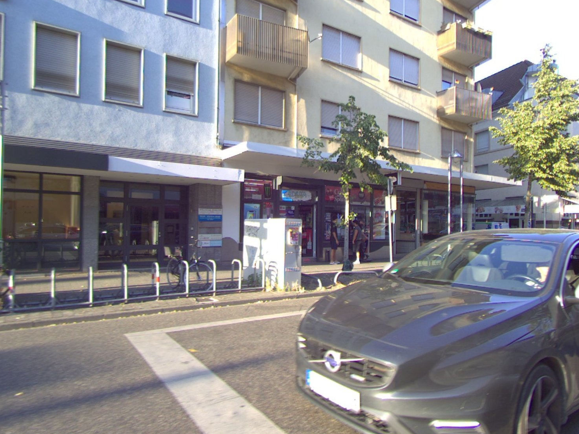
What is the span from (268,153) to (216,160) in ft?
6.16

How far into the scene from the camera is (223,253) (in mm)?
13487

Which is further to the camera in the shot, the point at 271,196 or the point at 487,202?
the point at 487,202

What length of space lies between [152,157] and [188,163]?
5.50 feet

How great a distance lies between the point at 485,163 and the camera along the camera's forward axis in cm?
3203

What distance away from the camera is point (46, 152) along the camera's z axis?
901 cm

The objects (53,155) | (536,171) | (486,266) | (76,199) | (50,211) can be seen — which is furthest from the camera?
(536,171)

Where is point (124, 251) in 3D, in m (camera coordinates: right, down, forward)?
(-5.42, 1.08, 12.46)

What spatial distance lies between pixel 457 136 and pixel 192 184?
1525 centimetres

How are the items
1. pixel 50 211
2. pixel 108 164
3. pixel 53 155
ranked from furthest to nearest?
pixel 50 211 > pixel 108 164 > pixel 53 155

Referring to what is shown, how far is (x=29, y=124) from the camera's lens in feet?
33.6

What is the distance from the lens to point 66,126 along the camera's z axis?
35.2ft

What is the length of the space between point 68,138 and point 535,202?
19022 millimetres

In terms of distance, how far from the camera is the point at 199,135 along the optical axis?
12.9 meters

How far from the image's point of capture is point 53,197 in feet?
48.0

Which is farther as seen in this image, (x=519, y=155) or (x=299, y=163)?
(x=519, y=155)

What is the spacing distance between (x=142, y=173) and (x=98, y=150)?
4.90 ft

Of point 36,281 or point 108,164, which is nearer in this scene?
point 36,281

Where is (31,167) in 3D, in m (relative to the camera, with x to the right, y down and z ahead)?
(-6.81, -1.26, 9.90)

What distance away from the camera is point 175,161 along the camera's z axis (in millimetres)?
12504

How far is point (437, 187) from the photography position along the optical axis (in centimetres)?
2027

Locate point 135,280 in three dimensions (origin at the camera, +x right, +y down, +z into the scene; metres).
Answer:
(-3.92, 1.56, 9.67)

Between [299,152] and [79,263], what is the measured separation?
7572mm
